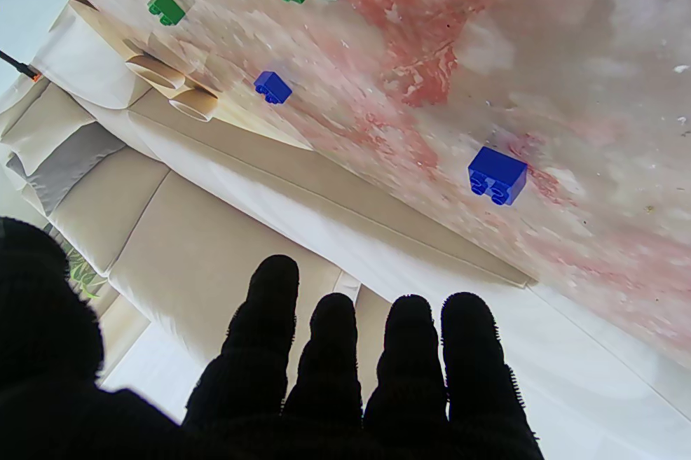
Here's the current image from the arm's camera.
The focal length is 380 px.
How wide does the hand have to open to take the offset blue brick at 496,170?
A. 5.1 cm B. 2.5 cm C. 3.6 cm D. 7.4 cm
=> C.
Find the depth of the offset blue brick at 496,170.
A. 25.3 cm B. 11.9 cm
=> A.
